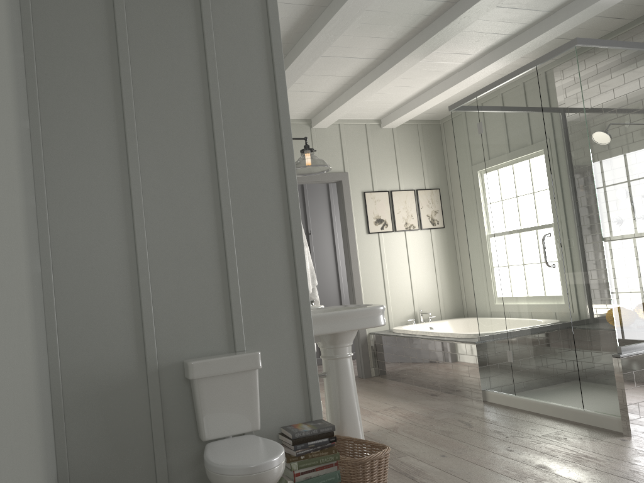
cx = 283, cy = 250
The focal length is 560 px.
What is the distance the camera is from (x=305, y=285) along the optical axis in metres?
2.69

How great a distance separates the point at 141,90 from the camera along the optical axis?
8.24ft

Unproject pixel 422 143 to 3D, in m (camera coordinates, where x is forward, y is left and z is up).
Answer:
(6.37, -1.60, 1.22)

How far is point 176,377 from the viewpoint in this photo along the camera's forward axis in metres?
2.44

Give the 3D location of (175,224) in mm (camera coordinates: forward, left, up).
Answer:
(2507, 487, 117)

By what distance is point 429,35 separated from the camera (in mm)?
3931

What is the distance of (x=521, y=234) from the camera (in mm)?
3883

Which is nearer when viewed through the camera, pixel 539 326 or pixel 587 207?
pixel 587 207

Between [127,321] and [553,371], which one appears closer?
[127,321]

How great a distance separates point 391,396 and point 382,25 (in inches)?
119

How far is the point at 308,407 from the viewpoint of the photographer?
2.65m

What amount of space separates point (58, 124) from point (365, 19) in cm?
228

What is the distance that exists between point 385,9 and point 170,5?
1.64 m

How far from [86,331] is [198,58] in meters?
1.35

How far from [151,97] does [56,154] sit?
49cm

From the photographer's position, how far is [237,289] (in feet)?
8.43

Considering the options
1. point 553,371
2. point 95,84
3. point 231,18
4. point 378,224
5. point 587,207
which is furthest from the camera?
point 378,224

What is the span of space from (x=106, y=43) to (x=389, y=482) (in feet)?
8.29

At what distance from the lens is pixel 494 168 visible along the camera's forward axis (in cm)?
408

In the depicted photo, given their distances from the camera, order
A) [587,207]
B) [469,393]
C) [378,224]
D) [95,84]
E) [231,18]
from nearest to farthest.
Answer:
1. [95,84]
2. [231,18]
3. [587,207]
4. [469,393]
5. [378,224]

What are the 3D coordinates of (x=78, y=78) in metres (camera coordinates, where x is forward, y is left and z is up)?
(2.42, 0.89, 0.75)

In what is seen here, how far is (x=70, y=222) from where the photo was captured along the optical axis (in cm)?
235

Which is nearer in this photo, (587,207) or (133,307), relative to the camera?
(133,307)
